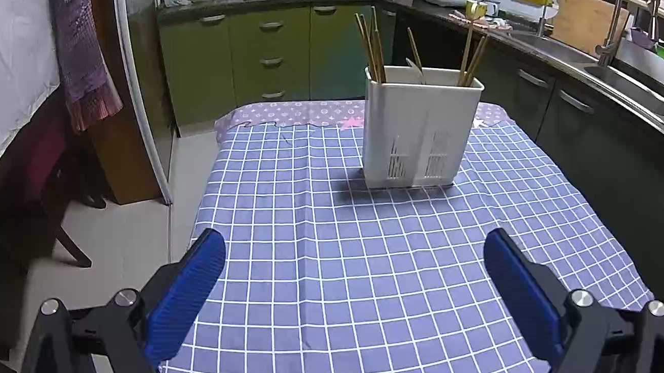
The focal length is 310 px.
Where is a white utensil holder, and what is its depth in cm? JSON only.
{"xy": [417, 127], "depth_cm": 38.3}
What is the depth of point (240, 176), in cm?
44.1
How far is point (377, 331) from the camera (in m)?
0.262
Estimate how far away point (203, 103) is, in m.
1.738
